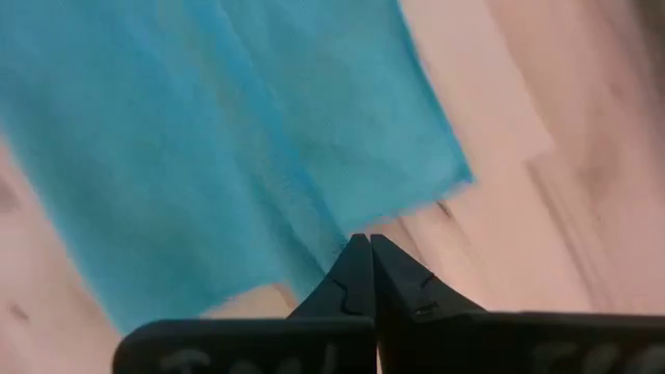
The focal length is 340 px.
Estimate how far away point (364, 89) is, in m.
0.178
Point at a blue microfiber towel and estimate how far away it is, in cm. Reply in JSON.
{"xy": [224, 125], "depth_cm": 17.4}
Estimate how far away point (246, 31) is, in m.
0.170
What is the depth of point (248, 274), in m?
0.183
